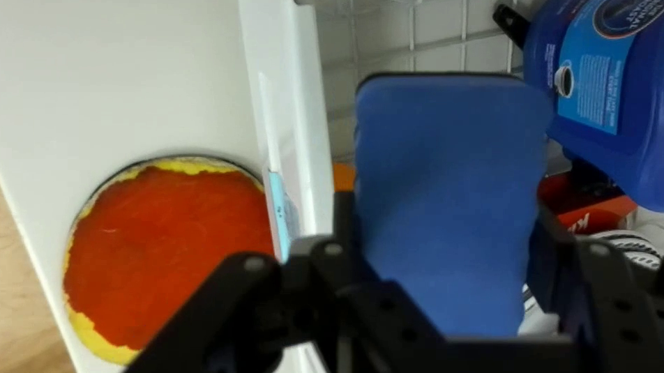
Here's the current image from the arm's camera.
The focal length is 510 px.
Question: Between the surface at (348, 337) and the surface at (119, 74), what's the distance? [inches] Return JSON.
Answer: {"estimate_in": 10.1}

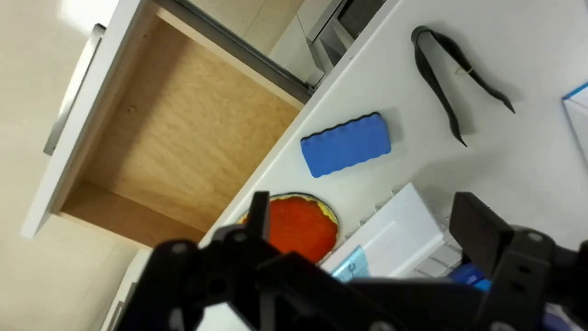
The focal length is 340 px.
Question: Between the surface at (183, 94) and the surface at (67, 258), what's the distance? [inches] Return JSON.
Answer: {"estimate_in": 66.7}

